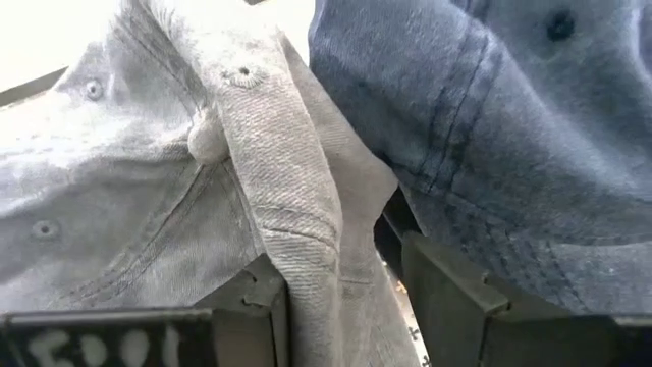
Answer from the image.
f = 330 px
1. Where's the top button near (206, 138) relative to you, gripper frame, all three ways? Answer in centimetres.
5.5 to the left, 3.1 up, 2.4 forward
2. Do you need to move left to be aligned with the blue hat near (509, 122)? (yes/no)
no
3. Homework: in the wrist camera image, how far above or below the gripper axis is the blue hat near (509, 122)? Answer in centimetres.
4.0 up
